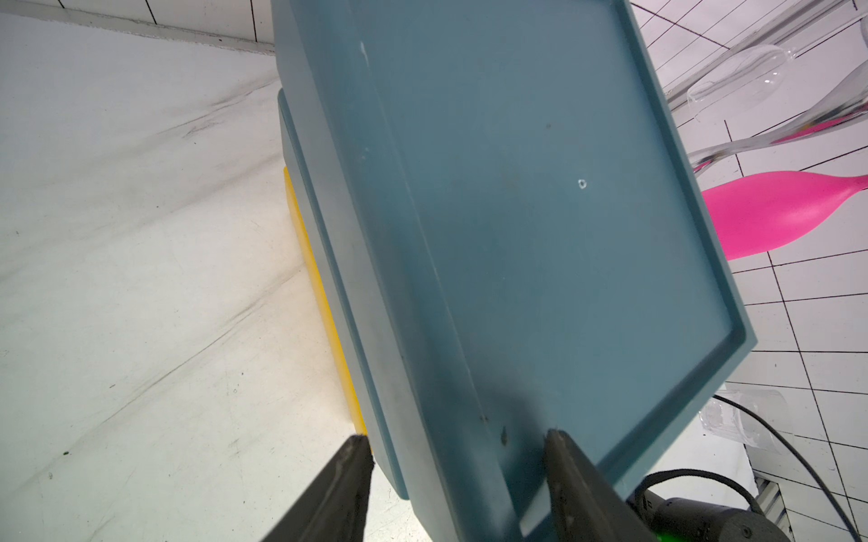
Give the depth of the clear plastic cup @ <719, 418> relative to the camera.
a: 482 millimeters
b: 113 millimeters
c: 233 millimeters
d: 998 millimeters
a
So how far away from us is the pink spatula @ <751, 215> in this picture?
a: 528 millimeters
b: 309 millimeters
b
